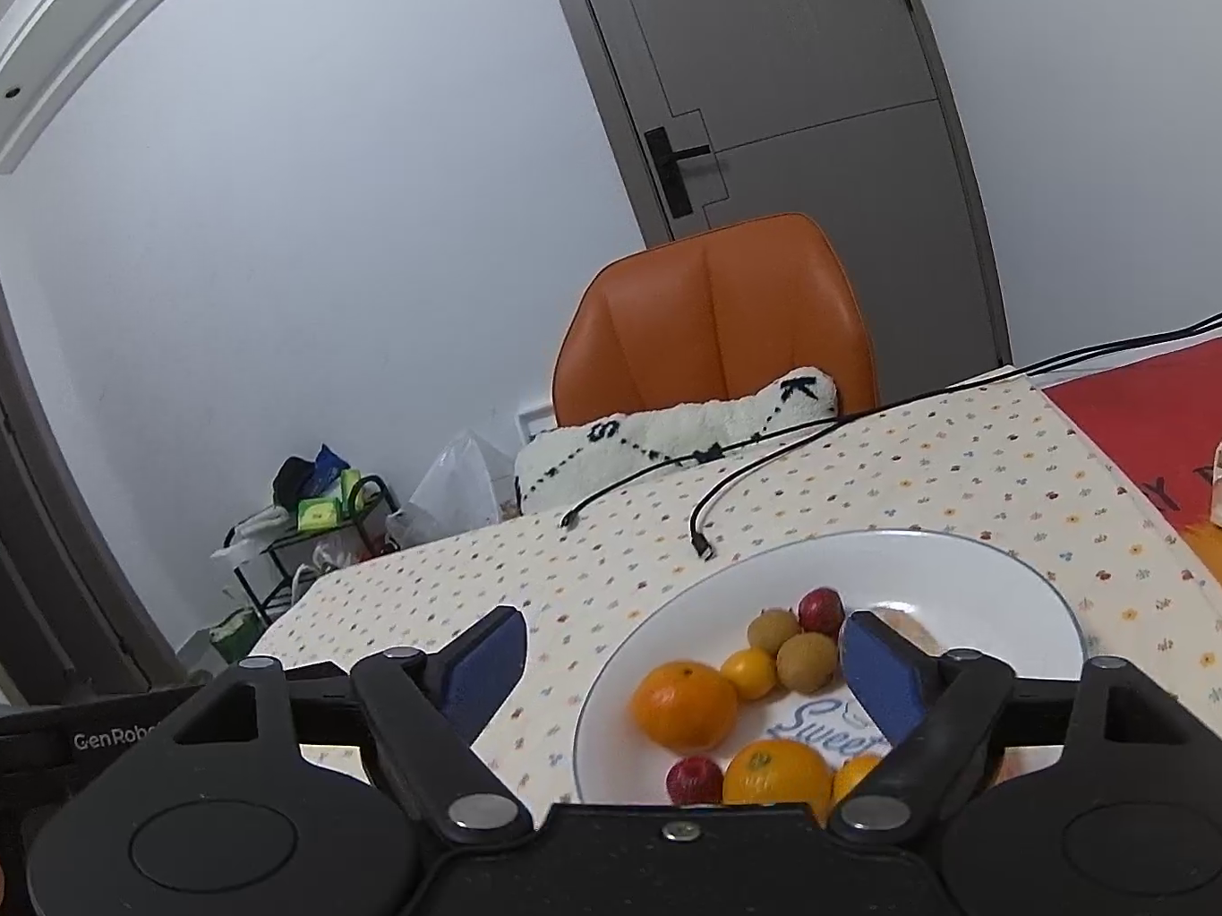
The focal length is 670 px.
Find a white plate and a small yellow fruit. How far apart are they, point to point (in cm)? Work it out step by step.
White plate: at (976, 577), depth ≈ 27.3 cm
Small yellow fruit: at (749, 672), depth ≈ 27.7 cm
Gap in the image plane ≈ 10.8 cm
Depth gap = 27.7 − 27.3 = 0.4 cm
Total distance = √(gap in the image plane² + depth gap²) = √(10.8² + 0.4²) = 10.8 cm
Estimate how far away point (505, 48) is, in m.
1.436
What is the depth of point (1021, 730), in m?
0.079
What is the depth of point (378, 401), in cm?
182.1
